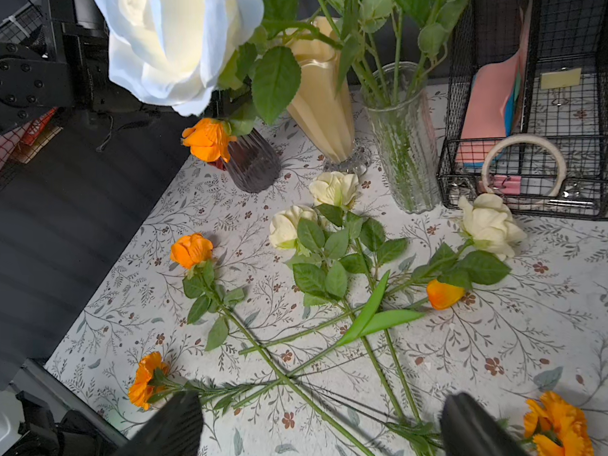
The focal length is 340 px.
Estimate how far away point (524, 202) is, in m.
0.453
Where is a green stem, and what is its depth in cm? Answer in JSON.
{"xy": [229, 314], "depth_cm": 53.4}
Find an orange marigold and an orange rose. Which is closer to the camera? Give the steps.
Orange marigold: at (139, 393), depth ≈ 46.9 cm
Orange rose: at (193, 249), depth ≈ 59.4 cm
Compare the depths: 46.9 < 59.4
Answer: orange marigold
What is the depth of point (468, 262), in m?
0.423
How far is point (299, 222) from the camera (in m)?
0.542
